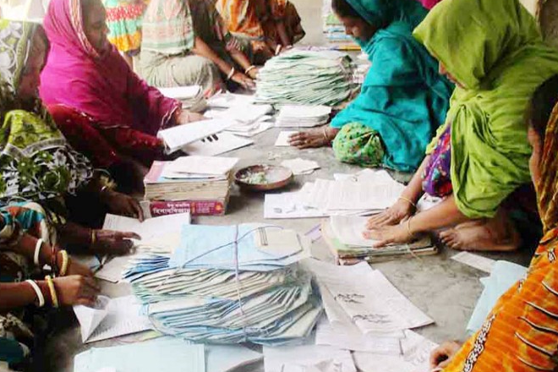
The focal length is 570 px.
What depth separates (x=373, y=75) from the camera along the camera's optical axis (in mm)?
2726

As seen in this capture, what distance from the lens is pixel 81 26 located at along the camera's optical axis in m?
2.57

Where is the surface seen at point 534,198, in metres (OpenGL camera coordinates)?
(0.88, -0.04, -2.01)

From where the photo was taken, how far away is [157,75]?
4.06 metres

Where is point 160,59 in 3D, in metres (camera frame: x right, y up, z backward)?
(-0.87, 0.93, -4.12)

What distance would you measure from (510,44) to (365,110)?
0.98 m

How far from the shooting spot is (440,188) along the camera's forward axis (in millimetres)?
2124

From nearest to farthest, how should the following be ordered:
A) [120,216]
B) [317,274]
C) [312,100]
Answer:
[317,274] < [120,216] < [312,100]

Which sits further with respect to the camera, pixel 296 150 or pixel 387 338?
pixel 296 150

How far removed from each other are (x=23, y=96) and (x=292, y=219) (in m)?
1.13

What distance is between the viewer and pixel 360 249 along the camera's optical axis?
197 centimetres

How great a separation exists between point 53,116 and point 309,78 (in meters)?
1.68

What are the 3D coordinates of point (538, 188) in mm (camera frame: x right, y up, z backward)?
(479, -4, -1082)

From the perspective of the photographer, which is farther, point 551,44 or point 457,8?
point 551,44

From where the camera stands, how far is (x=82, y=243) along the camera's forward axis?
201 cm

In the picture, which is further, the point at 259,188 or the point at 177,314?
the point at 259,188

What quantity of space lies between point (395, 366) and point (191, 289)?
22.5 inches

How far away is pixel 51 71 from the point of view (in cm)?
265

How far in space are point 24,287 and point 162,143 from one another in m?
1.29

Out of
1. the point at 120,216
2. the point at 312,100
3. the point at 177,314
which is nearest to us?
the point at 177,314

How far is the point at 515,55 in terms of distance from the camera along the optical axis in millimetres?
1888

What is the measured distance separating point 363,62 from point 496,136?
281cm

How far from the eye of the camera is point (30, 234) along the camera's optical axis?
187 cm
